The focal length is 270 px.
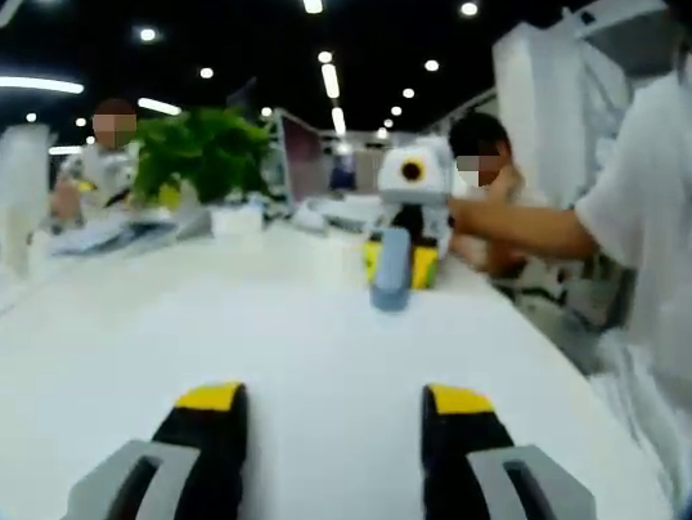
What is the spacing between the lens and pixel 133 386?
0.10 metres

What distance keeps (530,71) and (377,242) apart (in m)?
2.69

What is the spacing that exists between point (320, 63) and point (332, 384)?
4570 mm

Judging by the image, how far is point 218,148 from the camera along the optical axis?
44.0 cm

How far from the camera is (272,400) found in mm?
116

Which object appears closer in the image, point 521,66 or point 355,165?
point 521,66

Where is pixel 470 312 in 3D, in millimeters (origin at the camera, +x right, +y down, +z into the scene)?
(102, 43, 208)

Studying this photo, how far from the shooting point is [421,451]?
8.7 cm

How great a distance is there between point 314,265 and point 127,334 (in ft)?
0.70

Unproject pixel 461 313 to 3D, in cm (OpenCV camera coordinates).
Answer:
(9.3, 4.3, 20.6)

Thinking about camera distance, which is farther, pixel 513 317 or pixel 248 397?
pixel 513 317

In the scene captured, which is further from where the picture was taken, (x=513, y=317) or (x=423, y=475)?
(x=513, y=317)

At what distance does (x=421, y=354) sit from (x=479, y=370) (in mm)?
37

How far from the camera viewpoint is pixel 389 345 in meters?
0.17

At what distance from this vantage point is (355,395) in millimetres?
123

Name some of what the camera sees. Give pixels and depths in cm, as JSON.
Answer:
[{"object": "punch", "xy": [390, 279], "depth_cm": 19.4}]

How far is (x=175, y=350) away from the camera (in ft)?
0.47

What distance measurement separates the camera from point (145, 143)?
37.9cm
